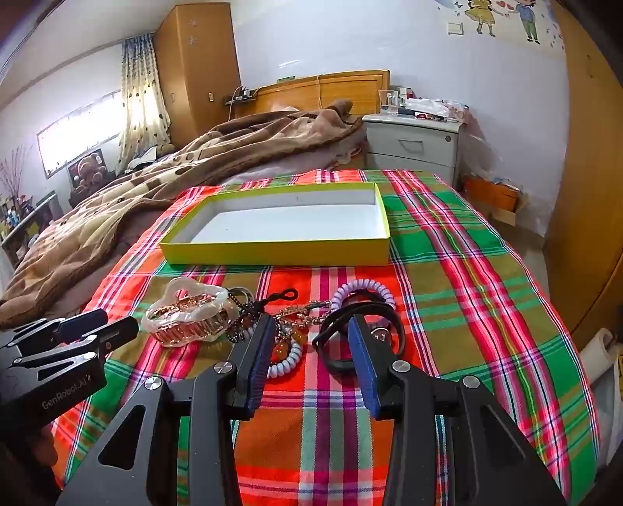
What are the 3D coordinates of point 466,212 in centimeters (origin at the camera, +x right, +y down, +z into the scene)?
(23.6, -7.4, 30.1)

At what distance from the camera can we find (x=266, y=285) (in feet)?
0.761

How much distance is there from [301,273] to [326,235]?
0.229 feet

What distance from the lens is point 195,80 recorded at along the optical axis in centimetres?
143.8

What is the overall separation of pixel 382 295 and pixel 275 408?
12.4 cm

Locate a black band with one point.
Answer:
[334,363]

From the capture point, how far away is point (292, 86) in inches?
54.13

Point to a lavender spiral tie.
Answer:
(366, 285)

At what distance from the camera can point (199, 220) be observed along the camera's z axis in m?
0.354

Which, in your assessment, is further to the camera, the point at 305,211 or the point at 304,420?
the point at 305,211

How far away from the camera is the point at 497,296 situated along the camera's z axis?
182 mm

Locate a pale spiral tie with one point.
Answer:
(288, 362)

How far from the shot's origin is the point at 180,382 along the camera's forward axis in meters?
0.070

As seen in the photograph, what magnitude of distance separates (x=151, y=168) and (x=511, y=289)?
1.563m

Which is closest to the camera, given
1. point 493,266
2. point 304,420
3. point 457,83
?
point 304,420

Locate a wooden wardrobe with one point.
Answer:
[588, 234]

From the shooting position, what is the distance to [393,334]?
174 millimetres

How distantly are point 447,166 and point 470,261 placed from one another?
0.733 m

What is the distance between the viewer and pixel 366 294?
0.205m

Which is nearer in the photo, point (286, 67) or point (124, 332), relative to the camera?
point (124, 332)

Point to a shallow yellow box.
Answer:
(273, 252)

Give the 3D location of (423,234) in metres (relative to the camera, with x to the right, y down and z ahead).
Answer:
(0.139, -0.033, 0.270)
